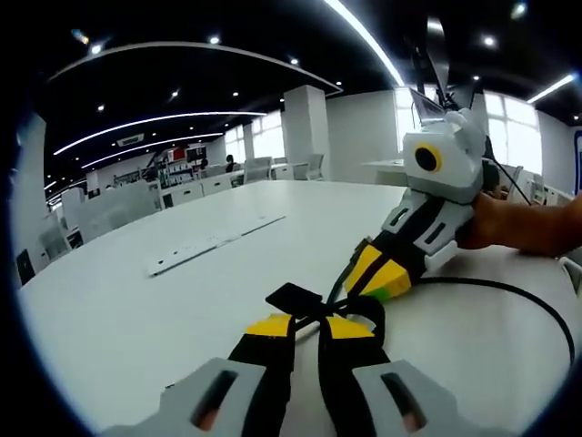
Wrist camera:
What's the front-to-back distance from the spot at pixel (x=413, y=190) to the spot at pixel (x=279, y=105), relative to the camera?
509.2 centimeters, approximately.
Does the camera see the spot at pixel (x=441, y=295) from a shorter distance than the spot at pixel (x=218, y=124)? (yes/no)
Yes
How far is the spot at pixel (x=218, y=124) away from the spot at pixel (x=400, y=137)?
Roughly 596.9 centimeters.
When you look at this picture and think about how far things are from the camera, which would you say is nearer, the spot at pixel (x=235, y=246) or the spot at pixel (x=260, y=299)?
It's the spot at pixel (x=260, y=299).
Please report the distance between the lens and the spot at pixel (x=400, y=137).
395.3 centimeters, roughly.
